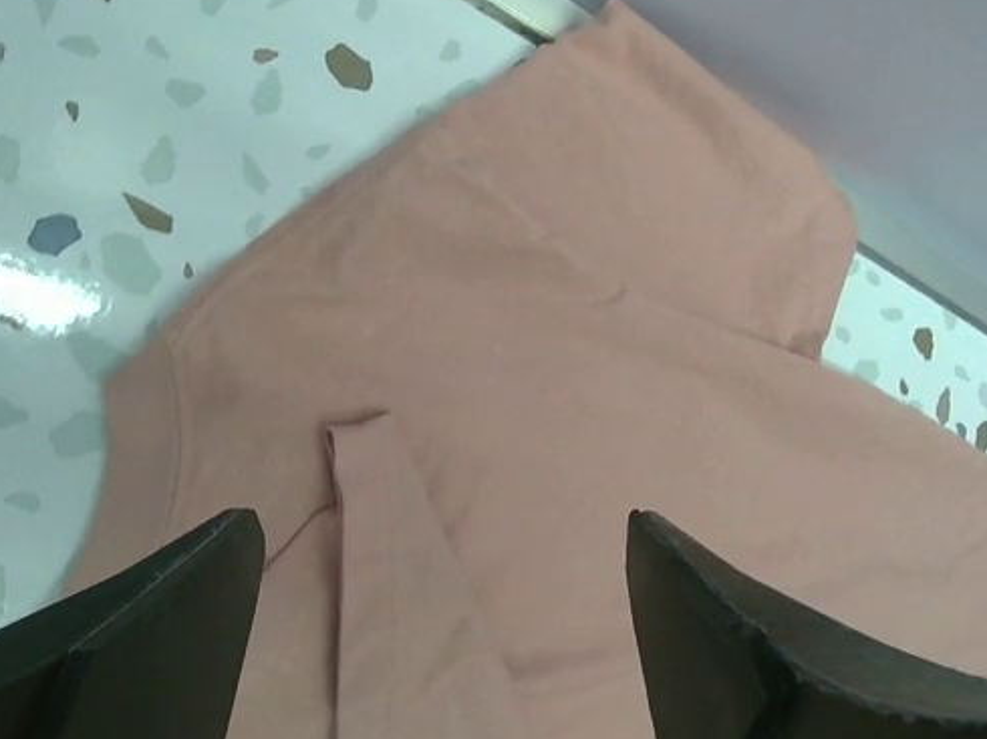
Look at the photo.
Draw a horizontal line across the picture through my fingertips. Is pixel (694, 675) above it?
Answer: no
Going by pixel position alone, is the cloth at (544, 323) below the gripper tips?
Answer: no
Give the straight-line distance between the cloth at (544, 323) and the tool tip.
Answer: approximately 19.0 centimeters
